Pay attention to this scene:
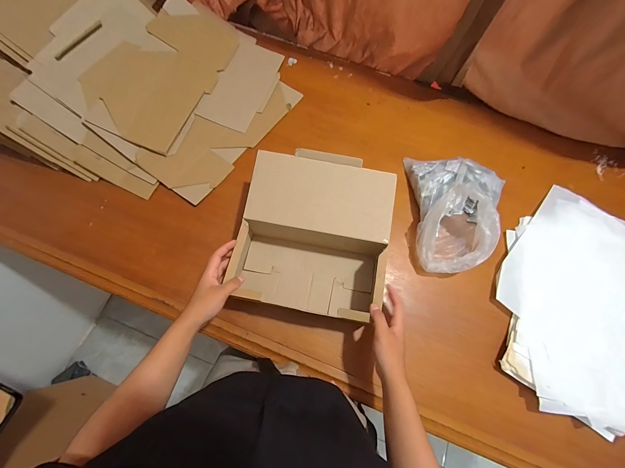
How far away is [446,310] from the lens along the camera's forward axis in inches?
21.41

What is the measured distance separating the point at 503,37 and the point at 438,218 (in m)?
0.43

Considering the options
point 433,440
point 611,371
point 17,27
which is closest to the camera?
point 611,371

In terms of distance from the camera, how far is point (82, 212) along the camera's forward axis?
58.9 cm

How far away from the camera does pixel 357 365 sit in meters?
0.51

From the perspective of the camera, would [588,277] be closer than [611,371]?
No

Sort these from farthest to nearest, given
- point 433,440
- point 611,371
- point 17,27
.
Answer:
point 433,440 > point 17,27 > point 611,371

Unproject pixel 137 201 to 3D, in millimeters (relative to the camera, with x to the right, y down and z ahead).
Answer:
(-391, -72, 601)

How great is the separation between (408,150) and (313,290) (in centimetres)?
42.1

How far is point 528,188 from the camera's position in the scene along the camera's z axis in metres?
0.65

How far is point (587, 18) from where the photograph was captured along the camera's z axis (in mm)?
502

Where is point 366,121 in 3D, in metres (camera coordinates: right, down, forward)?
(0.138, -0.288, 0.694)

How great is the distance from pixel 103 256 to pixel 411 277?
65.1cm

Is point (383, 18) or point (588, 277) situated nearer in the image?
point (588, 277)

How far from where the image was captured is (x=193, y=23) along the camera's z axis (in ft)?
2.34

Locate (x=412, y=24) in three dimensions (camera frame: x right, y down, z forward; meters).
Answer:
(0.224, -0.467, 0.607)

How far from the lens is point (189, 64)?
26.84 inches

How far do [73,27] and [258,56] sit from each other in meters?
0.40

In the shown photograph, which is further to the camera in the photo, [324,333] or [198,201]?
[198,201]

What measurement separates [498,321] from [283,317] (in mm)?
423

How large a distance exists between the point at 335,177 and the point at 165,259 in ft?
1.28

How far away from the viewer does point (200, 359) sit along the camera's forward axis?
1.14 m

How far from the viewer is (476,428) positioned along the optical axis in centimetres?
48.9
